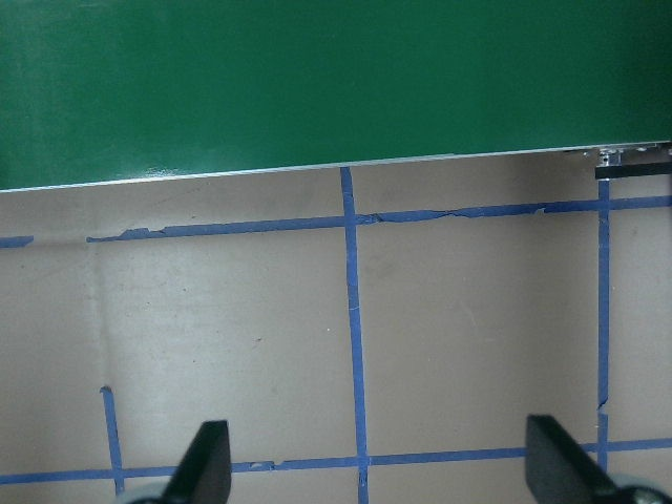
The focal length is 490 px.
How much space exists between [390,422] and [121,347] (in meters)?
0.273

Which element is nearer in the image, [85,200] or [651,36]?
[651,36]

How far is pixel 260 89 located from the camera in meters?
0.372

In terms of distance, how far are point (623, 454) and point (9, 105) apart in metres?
0.634

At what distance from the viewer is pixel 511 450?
1.579 ft

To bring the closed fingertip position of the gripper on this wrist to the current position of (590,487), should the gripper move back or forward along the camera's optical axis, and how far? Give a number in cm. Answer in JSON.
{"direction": "back", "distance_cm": 5.0}

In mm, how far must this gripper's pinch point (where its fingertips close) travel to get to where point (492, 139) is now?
281

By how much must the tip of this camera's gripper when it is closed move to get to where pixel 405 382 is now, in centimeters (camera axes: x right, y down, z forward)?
(5.1, 7.1, 31.4)

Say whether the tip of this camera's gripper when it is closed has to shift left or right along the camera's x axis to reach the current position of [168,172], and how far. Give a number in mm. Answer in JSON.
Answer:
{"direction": "left", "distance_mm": 146}

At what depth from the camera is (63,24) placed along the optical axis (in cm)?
36.9

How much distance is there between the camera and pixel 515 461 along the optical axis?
483 mm

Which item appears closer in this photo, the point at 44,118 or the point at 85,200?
the point at 44,118

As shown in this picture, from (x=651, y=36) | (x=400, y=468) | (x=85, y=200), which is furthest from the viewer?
(x=400, y=468)

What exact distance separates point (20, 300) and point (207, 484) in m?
0.442

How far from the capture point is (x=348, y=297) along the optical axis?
46.5 cm

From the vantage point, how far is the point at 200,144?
376 millimetres

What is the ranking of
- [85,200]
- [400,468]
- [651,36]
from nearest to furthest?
[651,36]
[85,200]
[400,468]

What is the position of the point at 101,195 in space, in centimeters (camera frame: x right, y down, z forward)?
(-22.6, -5.0, 45.4)

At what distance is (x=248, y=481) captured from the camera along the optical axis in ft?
1.595

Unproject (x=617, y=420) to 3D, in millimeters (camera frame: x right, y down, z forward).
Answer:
(272, 170, 477)

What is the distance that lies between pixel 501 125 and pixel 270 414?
0.339 metres

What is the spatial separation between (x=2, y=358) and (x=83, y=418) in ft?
0.320

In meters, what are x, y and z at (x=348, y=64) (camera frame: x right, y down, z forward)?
(0.004, -0.140, 0.370)

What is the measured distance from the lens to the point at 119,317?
0.468 meters

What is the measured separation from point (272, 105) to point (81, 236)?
0.766 ft

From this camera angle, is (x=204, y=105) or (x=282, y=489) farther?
(x=282, y=489)

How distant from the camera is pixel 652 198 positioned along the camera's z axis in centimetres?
45.2
